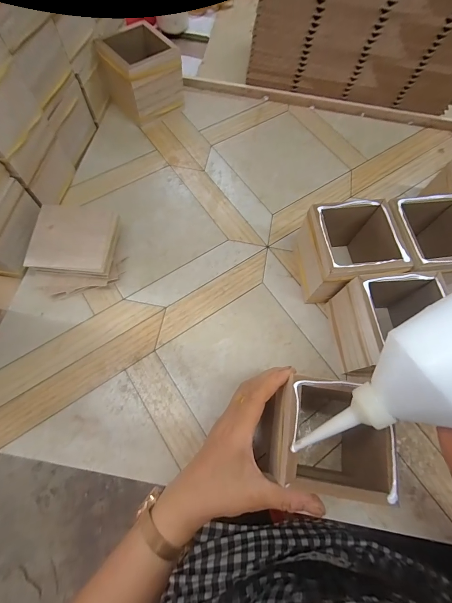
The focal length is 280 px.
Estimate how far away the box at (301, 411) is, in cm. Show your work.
Edge pixels: (253, 442), (395, 442)
True size ≈ 13.3 cm
Size in the image = 395 - 253 = 142 px
Depth = focal length · true size / size in the image = 280 · 13.3 / 142 = 26.2 cm
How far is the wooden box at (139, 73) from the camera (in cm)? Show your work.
Edge pixels: (124, 28), (163, 114)
True size ≈ 14.8 cm
Size in the image = √((163 - 124)² + (114 - 28)²) = 94 px
Depth = focal length · true size / size in the image = 280 · 14.8 / 94 = 44.1 cm
